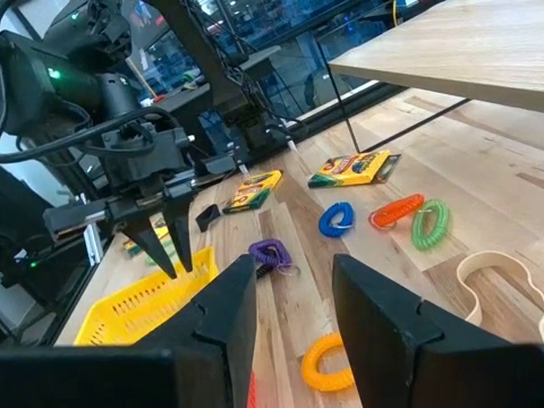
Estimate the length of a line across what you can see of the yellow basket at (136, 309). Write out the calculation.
Physical span ≈ 15.5 cm
Edge pixels: (74, 343), (218, 271)
Apparent span = √((218 - 74)² + (343 - 271)²) = 161 px
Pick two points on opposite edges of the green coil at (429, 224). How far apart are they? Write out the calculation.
Physical span ≈ 3.2 cm
Edge pixels: (412, 222), (448, 227)
Apparent span = √((448 - 412)² + (227 - 222)²) = 36 px
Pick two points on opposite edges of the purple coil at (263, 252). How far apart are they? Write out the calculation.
Physical span ≈ 4.2 cm
Edge pixels: (249, 252), (287, 252)
Apparent span = 287 - 249 = 38 px
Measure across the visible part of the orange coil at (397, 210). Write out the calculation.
Physical span ≈ 5.9 cm
Edge pixels: (370, 224), (423, 197)
Apparent span = √((423 - 370)² + (224 - 197)²) = 59 px
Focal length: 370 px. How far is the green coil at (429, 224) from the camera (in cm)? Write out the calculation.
Depth = focal length · physical span / apparent span = 370 · 3.2 / 36 = 32.9 cm
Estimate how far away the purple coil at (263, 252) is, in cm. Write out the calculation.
Depth = focal length · physical span / apparent span = 370 · 4.2 / 38 = 40.9 cm
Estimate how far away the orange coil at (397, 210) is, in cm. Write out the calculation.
Depth = focal length · physical span / apparent span = 370 · 5.9 / 59 = 37.0 cm
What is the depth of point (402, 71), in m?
0.310
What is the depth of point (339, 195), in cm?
47.9
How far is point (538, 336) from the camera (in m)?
0.221
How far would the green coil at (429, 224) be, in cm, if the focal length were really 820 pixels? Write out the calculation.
Depth = focal length · physical span / apparent span = 820 · 3.2 / 36 = 72.9 cm
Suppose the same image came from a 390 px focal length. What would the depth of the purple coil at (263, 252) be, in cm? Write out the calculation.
Depth = focal length · physical span / apparent span = 390 · 4.2 / 38 = 43.1 cm
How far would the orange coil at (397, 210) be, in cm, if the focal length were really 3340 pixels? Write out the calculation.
Depth = focal length · physical span / apparent span = 3340 · 5.9 / 59 = 334.0 cm
